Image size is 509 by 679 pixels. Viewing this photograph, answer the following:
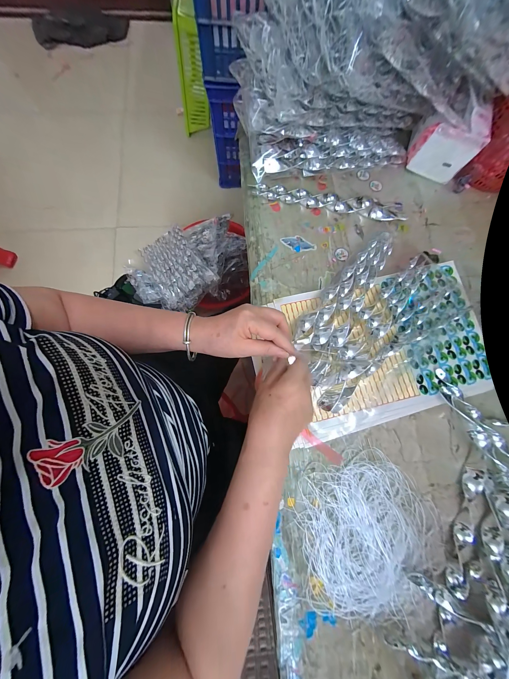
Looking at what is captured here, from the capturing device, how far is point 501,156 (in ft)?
1.30

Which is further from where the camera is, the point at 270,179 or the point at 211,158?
the point at 211,158

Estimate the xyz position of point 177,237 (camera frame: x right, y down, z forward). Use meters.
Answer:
(-0.297, -0.391, 0.825)

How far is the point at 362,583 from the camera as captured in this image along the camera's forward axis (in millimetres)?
286

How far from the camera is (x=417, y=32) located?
0.928ft

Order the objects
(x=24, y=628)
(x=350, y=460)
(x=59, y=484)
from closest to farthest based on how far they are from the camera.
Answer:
(x=24, y=628) < (x=59, y=484) < (x=350, y=460)

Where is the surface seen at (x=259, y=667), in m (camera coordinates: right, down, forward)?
(0.010, 0.665, 0.436)

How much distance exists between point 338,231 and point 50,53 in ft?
8.51

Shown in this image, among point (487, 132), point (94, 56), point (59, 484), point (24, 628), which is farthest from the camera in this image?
point (94, 56)

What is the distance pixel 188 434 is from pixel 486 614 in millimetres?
448

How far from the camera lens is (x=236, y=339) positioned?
25.4cm

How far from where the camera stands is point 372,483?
316mm

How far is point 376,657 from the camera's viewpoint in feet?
0.91

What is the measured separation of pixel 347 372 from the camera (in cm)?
32.2

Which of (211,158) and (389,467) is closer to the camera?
(389,467)

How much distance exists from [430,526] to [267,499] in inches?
11.21

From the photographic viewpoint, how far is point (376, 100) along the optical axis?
0.38 meters

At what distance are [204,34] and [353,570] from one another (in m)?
1.46

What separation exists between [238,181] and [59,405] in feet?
4.71

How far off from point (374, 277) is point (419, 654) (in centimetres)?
51.2

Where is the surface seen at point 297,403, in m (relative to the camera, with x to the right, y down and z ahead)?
(0.050, 0.075, 0.250)

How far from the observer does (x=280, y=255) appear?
1.296 ft

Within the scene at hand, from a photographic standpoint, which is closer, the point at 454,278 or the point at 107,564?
the point at 107,564
